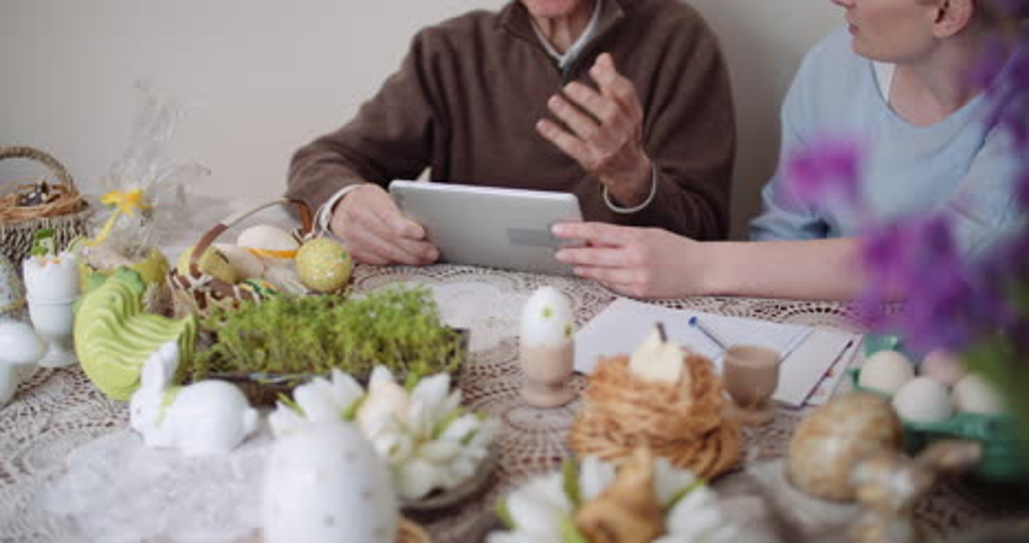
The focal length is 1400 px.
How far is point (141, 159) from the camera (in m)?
1.681
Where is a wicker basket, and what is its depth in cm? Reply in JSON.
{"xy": [216, 289], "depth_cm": 146.3}
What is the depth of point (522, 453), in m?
1.286
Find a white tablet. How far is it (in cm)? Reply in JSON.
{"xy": [489, 223], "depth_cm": 169.1}
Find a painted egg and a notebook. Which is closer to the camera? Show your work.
Painted egg: at (841, 442), depth ~ 116.3 cm
Notebook: at (733, 330), depth ~ 153.2 cm
Compare the depths: 116.3 < 153.2
Answer: painted egg
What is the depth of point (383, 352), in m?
1.359
